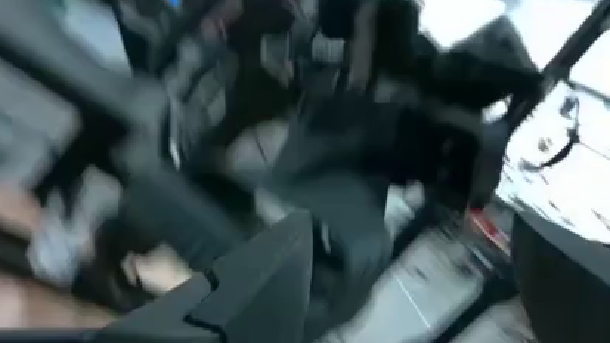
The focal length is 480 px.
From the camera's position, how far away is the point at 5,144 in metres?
0.503

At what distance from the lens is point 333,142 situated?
277mm

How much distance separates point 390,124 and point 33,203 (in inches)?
26.07

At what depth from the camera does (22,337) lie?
0.128 ft

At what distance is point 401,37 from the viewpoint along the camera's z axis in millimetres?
277

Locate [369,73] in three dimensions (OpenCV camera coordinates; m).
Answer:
(0.040, -0.060, 0.287)

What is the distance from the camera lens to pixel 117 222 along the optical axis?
2.269 ft

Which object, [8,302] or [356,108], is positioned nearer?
[356,108]

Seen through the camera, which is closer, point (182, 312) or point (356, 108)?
point (182, 312)

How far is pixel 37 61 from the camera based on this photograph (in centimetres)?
86.6

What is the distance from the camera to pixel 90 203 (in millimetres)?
873

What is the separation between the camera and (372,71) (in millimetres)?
287

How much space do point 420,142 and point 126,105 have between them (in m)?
0.763

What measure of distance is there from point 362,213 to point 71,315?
0.516 m

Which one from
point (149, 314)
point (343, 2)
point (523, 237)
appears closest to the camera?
point (149, 314)

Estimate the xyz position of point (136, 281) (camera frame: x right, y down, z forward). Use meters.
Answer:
(-0.239, 0.158, 0.739)

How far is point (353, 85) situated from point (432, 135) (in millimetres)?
64

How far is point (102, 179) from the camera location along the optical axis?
970 mm

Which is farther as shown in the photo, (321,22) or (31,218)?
(31,218)

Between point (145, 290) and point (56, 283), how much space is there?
0.119m

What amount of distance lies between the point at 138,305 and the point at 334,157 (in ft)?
1.872

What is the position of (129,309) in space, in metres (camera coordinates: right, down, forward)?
(-0.246, 0.195, 0.730)

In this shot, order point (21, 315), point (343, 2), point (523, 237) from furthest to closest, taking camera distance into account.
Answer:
1. point (21, 315)
2. point (343, 2)
3. point (523, 237)
